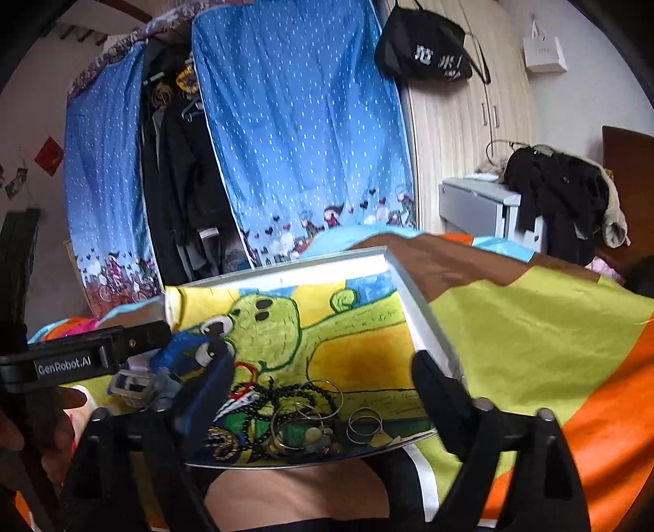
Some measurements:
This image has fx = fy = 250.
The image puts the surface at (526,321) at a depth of 22.3 cm.
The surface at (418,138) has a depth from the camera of 75.8 cm.
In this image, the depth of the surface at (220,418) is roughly 20.5 cm.
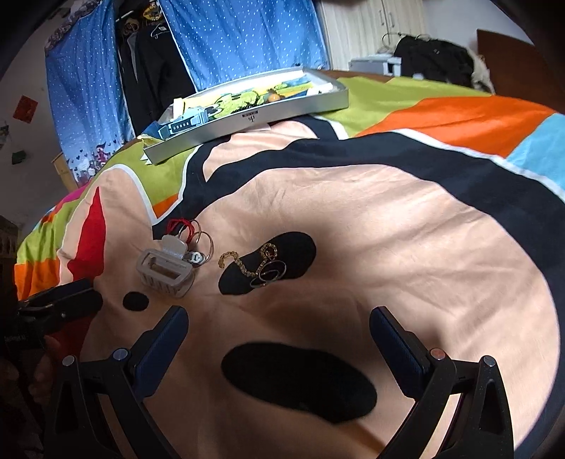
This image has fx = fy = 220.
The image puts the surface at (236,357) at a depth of 12.1 cm.
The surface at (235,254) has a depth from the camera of 23.6 cm.
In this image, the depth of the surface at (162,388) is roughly 11.6 cm.
